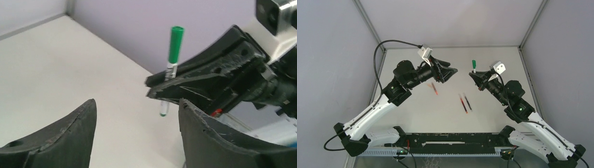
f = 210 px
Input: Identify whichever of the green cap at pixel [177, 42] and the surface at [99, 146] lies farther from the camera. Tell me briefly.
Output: The surface at [99, 146] is further away.
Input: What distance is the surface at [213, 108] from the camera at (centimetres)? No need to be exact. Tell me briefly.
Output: 26 cm or so.
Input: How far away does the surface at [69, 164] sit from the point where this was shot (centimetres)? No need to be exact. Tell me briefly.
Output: About 9 cm.
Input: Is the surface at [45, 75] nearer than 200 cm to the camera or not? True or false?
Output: True
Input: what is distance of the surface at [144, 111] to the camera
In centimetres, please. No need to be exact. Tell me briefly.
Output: About 69 cm from the camera.
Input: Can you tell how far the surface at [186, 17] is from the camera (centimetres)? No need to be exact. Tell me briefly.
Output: Around 71 cm.
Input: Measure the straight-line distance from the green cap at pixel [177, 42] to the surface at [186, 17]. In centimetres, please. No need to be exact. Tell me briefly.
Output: About 55 cm, straight-line.
